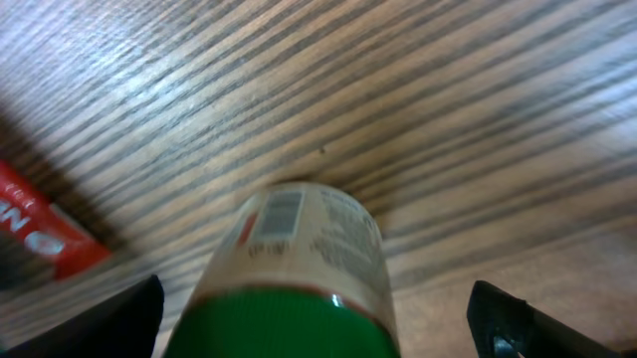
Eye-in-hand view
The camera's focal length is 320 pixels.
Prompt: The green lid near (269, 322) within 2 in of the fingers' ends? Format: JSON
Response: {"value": true}

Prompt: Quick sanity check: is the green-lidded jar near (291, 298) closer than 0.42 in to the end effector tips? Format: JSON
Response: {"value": false}

